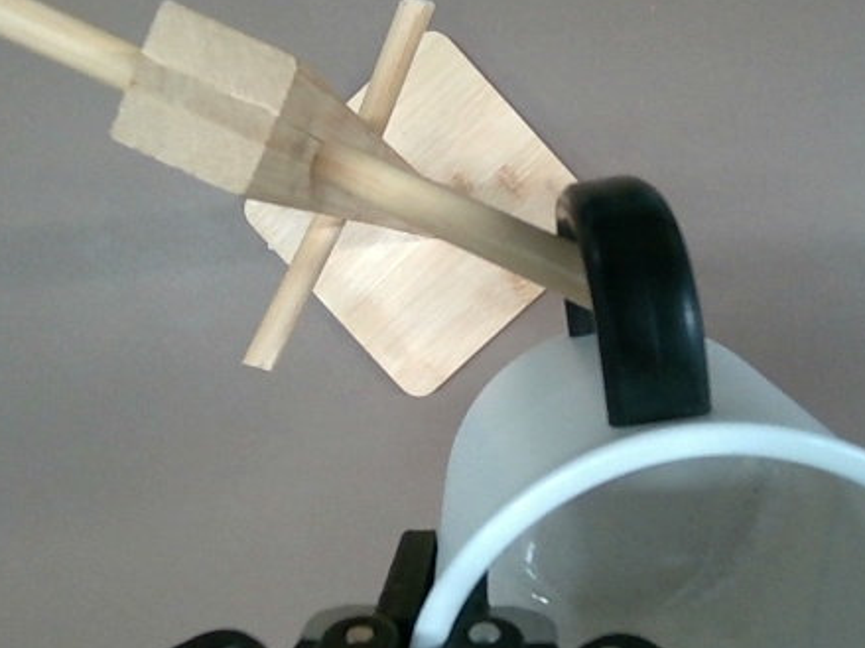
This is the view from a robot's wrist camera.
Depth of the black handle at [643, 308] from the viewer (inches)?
4.3
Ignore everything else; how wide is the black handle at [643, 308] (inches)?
0.6
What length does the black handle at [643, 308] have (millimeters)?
40
